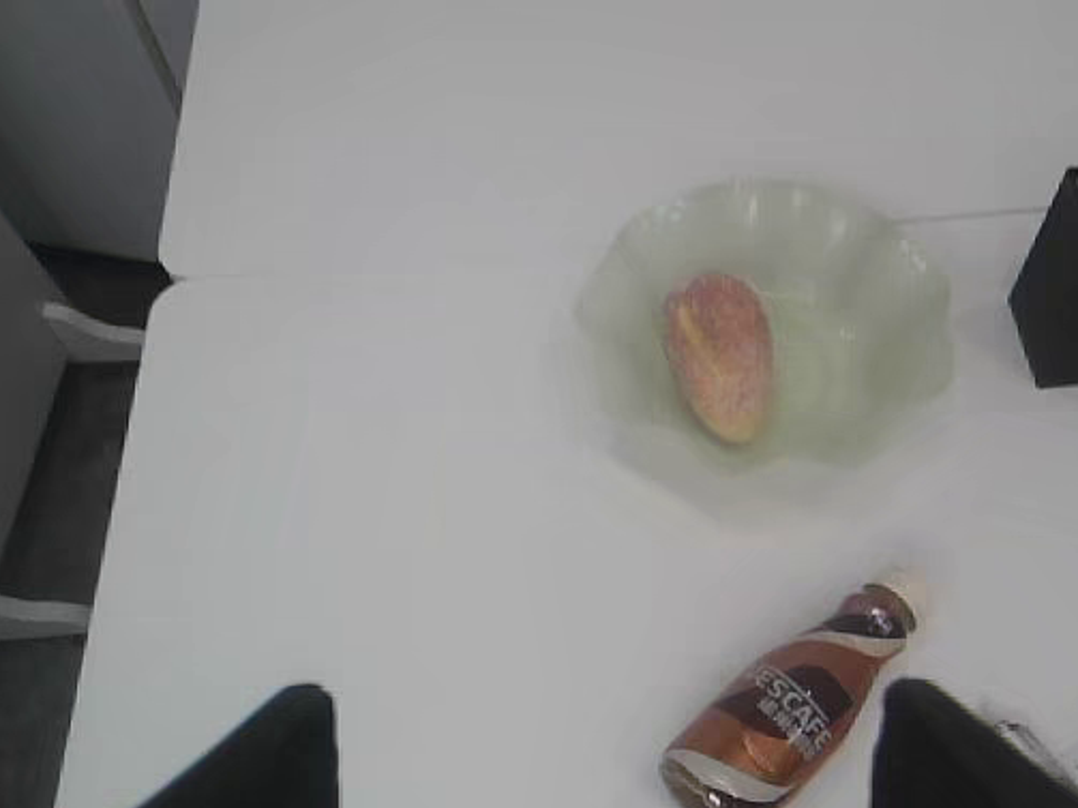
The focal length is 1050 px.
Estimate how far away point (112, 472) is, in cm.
150.4
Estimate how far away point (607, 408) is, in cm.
59.4
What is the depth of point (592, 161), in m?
0.759
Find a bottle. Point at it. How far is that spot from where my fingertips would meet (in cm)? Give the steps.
Where the fingertips would meet: pixel (605, 757), depth ≈ 12.0 cm
Bottle: pixel (781, 719), depth ≈ 49.3 cm
Forward = object depth - fingertip depth = 49.3 - 12.0 = 37.3 cm
Right of the fingertips ≈ 8.9 cm
Down from the fingertips ≈ 8.0 cm
Straight-line distance = sqrt(forward^2 + right^2 + down^2) = sqrt(37.3^2 + 8.9^2 + 8.0^2) = 39.2 cm
